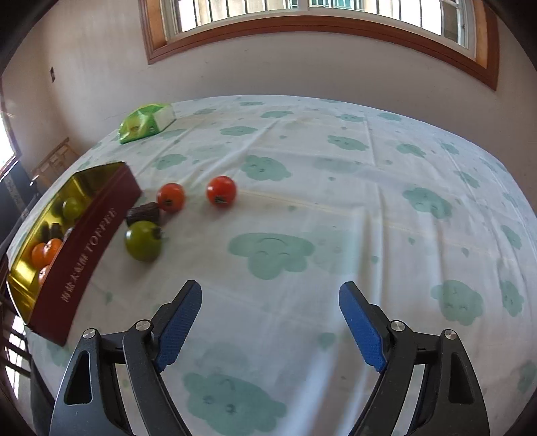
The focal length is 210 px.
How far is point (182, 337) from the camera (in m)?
0.08
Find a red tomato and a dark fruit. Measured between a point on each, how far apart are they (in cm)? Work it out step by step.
Red tomato: at (221, 188), depth ≈ 19.2 cm
Dark fruit: at (146, 212), depth ≈ 17.4 cm
Offset in the image plane ≈ 7.6 cm
Depth offset = 19.2 − 17.4 = 1.8 cm
Straight-line distance = √(offset in the image plane² + depth offset²) = √(7.6² + 1.8²) = 7.8 cm
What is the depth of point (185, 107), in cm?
51.8
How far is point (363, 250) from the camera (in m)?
0.16
